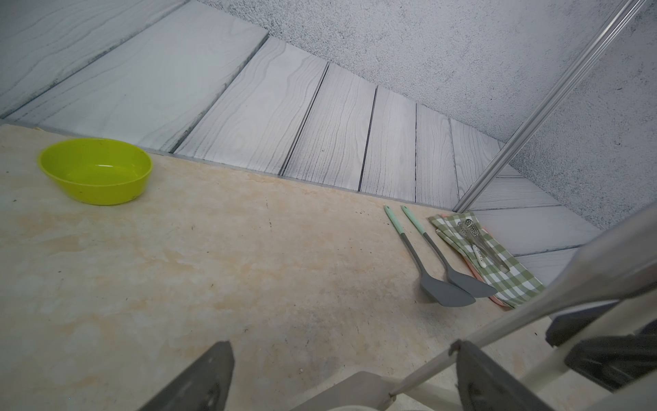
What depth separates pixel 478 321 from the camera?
0.470 meters

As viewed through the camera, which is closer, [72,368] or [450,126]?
[72,368]

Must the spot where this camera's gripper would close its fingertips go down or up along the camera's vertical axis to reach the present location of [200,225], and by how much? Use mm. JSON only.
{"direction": "up", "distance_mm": 38}

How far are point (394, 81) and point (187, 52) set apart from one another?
16.38 inches

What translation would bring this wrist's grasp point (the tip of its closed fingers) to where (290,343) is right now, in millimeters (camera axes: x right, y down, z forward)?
(-60, 101, 201)

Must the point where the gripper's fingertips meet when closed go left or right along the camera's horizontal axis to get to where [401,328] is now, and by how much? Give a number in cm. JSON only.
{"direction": "right", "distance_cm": 10.9}

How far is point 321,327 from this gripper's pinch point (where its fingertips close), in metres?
0.252

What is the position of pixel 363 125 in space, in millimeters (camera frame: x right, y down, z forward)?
(69, -212, 567)

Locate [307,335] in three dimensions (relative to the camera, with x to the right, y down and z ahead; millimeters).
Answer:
(-39, 150, 313)

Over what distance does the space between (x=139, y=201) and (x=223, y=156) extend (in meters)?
0.178

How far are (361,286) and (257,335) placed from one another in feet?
0.630

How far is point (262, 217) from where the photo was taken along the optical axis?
43.2cm

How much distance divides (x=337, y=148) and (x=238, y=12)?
0.299 m

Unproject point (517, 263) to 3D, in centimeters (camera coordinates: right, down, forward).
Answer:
(52.6, 12.4, 66.9)

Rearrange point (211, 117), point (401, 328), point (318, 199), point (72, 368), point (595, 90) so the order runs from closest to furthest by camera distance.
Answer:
point (72, 368) < point (401, 328) < point (211, 117) < point (318, 199) < point (595, 90)

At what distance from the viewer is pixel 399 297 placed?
42.9 cm

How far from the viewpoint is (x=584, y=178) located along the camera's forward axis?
0.596 metres

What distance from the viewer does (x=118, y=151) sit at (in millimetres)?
361

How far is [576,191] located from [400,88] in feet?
1.747

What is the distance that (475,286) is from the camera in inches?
19.88

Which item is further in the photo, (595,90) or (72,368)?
(595,90)

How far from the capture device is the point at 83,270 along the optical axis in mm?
262

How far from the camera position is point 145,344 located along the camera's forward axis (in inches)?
9.42

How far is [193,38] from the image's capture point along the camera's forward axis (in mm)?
375

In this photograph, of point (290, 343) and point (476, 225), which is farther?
point (476, 225)

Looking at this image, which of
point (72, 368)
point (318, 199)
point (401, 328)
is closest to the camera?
point (72, 368)

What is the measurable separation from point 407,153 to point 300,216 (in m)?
0.368
